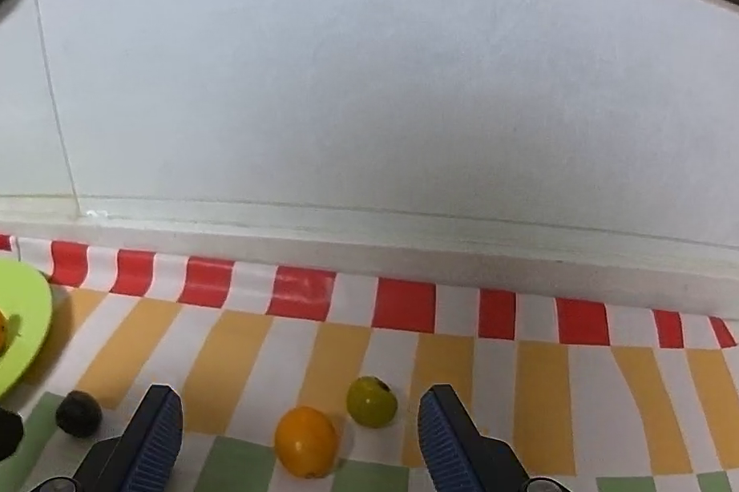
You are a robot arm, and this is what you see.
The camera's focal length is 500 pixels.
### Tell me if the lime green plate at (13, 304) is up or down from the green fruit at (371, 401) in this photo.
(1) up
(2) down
(1) up

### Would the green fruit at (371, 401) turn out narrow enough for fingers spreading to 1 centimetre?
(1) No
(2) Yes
(1) No

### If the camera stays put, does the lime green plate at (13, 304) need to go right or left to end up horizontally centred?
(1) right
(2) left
(1) right

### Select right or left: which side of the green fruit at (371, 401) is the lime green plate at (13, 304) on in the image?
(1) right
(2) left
(2) left

